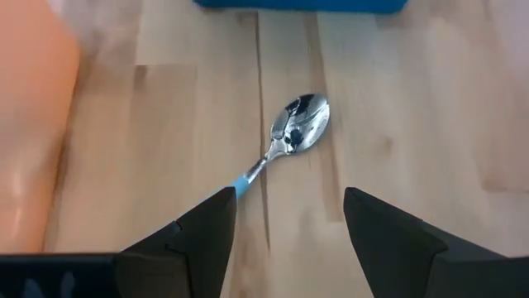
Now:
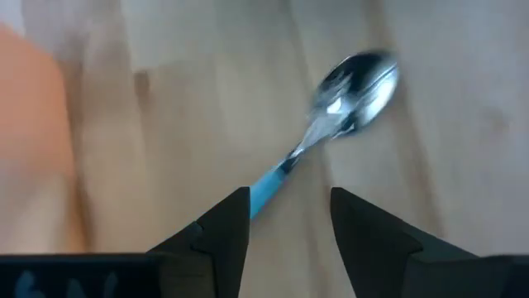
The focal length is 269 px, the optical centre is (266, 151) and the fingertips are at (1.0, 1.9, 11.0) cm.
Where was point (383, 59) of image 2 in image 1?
[318, 96]
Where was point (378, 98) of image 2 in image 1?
[316, 128]
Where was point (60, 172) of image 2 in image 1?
[54, 124]
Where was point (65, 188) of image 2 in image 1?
[53, 138]
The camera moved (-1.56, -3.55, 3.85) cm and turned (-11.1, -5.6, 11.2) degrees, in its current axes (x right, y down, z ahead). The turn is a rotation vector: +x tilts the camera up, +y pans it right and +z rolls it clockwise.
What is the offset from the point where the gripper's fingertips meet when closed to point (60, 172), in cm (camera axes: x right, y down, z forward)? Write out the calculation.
Same point in image 1: (54, 124)
Lens distortion: small
With the camera's turn undone = (54, 124) rotated by (11.1, 5.6, -11.2) degrees = (83, 112)
Disparity in y = 112 - 172 = -60 px
Pixels from centre = 112 - 151 = -39 px
Depth = (focal length · move down - pixels from centre · move ahead) / disparity = (269 · (-3.55) - (-39) · 3.85) / (-60) = (-954.95 - (-150.15)) / (-60) = -804.8 / (-60) = 13.4 cm
Right of the camera = (x - centre x) · depth / focal length = (60 - 266) · 13.4 / 269 = -10.3 cm
Down from the camera = (y - centre y) · depth / focal length = (172 - 151) · 13.4 / 269 = 1.0 cm
Offset = (right, down, depth) - fingertips = (-10.3, 1.0, 13.4) - (1.0, 1.9, 11.0) = (-11.3, -0.9, 2.4) cm
Between the fingers? no
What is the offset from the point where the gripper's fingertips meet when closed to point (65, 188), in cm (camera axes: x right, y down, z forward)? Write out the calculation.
Same point in image 1: (53, 138)
Lens distortion: small
With the camera's turn undone = (53, 138) rotated by (11.1, 5.6, -11.2) degrees = (87, 125)
Disparity in y = 125 - 188 = -63 px
Pixels from centre = 125 - 151 = -26 px
Depth = (focal length · move down - pixels from centre · move ahead) / disparity = (269 · (-3.55) - (-26) · 3.85) / (-63) = (-954.95 - (-100.1)) / (-63) = -854.85 / (-63) = 13.6 cm
Right of the camera = (x - centre x) · depth / focal length = (65 - 266) · 13.6 / 269 = -10.2 cm
Down from the camera = (y - centre y) · depth / focal length = (188 - 151) · 13.6 / 269 = 1.9 cm
Offset = (right, down, depth) - fingertips = (-10.2, 1.9, 13.6) - (1.0, 1.9, 11.0) = (-11.2, 0.0, 2.6) cm
Between the fingers? no
